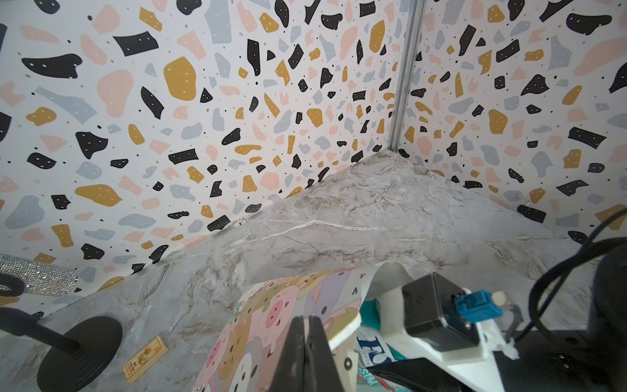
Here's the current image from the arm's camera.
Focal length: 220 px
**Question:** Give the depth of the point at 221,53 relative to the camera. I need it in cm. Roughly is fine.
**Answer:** The distance between the lens and the point at 221,53 is 41 cm.

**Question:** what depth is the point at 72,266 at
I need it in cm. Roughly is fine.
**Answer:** The camera is separated from the point at 72,266 by 44 cm.

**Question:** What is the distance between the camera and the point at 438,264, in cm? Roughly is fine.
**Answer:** The range from the camera to the point at 438,264 is 46 cm.

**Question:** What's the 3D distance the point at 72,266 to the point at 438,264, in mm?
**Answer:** The actual distance between the point at 72,266 and the point at 438,264 is close to 752 mm.

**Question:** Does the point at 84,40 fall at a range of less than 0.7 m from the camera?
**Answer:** yes

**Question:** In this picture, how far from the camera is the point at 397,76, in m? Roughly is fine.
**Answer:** The z-distance from the camera to the point at 397,76 is 0.69 m.

